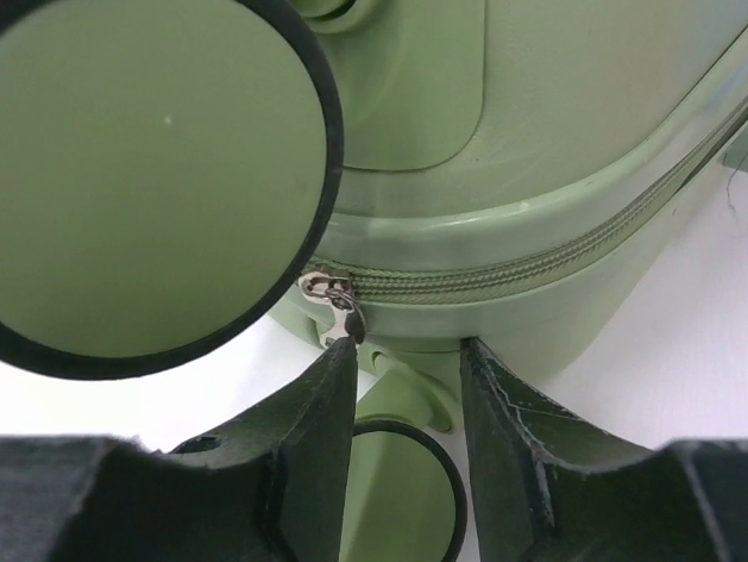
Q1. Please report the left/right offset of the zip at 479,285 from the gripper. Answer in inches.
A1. right by 0.7

